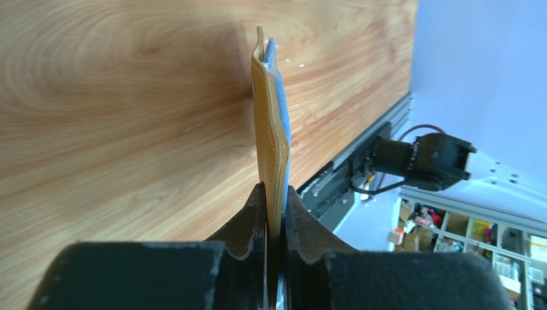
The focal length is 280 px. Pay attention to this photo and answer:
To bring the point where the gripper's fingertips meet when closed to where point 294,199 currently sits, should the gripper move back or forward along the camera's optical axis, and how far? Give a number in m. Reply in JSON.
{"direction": "back", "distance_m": 0.031}

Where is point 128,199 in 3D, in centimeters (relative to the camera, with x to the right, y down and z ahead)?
(-9.0, 2.5, 16.6)

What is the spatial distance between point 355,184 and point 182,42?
1.212 feet

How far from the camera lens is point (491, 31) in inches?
23.05

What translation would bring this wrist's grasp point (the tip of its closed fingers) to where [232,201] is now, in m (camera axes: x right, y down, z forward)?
(-0.039, 0.021, 0.094)

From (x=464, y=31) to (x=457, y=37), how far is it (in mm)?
16

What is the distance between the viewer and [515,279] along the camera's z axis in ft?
12.709

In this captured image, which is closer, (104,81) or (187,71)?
(104,81)

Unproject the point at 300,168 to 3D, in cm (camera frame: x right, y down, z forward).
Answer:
(2.5, 1.2, 32.7)

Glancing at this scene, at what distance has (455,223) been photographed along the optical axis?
466.4cm

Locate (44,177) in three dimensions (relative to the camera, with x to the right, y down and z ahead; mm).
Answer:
(-111, 9, 131)

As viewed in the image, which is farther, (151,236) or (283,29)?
(283,29)

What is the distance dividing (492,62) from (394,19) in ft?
0.945

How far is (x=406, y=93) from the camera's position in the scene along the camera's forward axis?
699mm

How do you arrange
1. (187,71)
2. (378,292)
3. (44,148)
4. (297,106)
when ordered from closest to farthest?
(378,292), (44,148), (187,71), (297,106)

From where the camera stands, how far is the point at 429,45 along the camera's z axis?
660 mm

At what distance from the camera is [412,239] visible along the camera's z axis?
13.189 feet

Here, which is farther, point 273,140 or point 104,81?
point 104,81

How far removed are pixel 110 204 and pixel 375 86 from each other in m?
0.442

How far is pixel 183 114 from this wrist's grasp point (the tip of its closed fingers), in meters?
0.085

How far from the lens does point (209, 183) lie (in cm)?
21.7

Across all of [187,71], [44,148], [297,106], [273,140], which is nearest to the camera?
[273,140]

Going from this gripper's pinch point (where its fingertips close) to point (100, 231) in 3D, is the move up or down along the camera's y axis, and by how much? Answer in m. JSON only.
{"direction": "down", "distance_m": 0.024}

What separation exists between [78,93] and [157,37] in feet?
0.176

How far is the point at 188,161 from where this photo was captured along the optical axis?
7.71 inches

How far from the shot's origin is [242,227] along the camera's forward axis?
0.089 metres

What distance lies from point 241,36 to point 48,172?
0.498 ft
